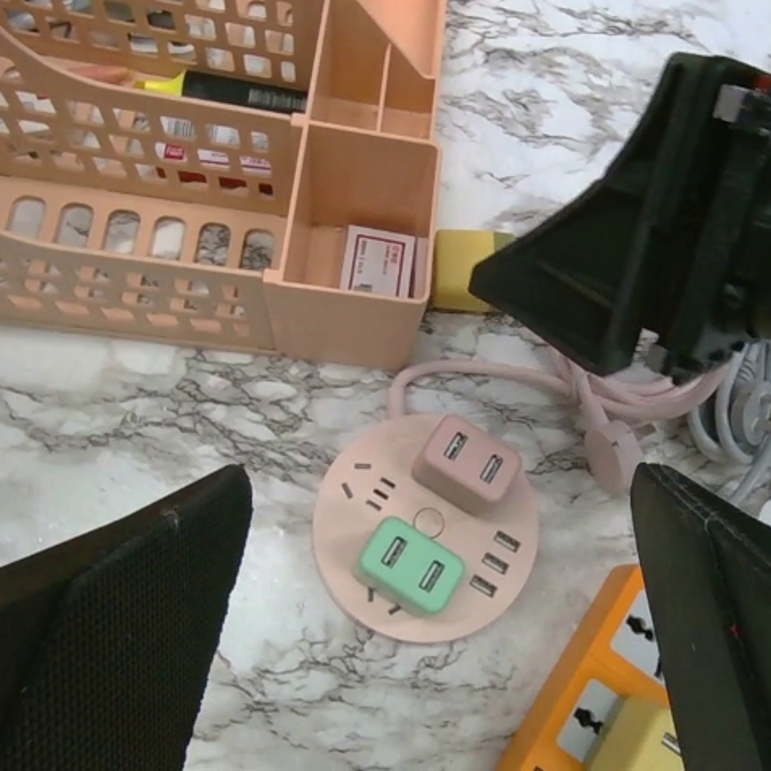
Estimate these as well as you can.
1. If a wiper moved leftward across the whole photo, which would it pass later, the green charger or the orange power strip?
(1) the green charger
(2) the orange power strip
1
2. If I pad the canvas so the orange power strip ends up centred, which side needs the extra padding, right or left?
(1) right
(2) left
1
